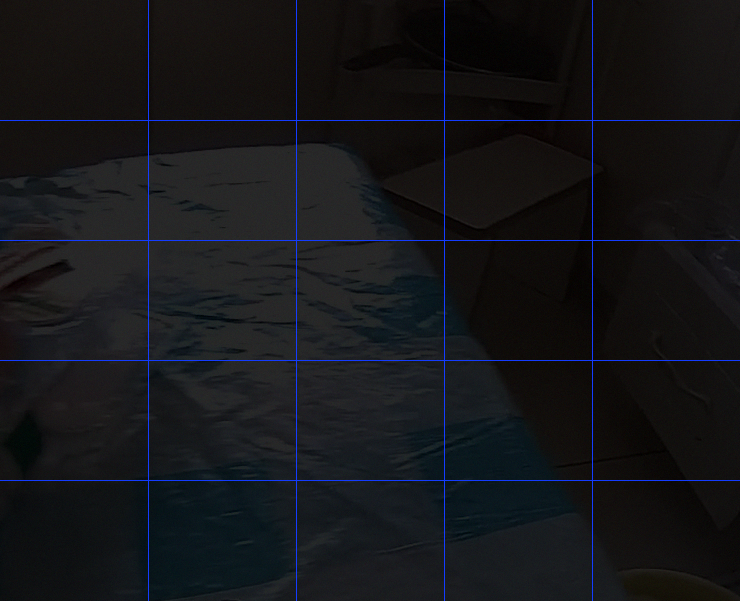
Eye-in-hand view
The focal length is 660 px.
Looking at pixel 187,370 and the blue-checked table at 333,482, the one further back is pixel 187,370.
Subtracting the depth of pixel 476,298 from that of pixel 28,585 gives -25.3 inches.
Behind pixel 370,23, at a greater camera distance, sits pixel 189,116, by 6.7 inches.
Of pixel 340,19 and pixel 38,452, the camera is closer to pixel 38,452.
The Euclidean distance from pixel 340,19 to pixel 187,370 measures 41.7 inches.
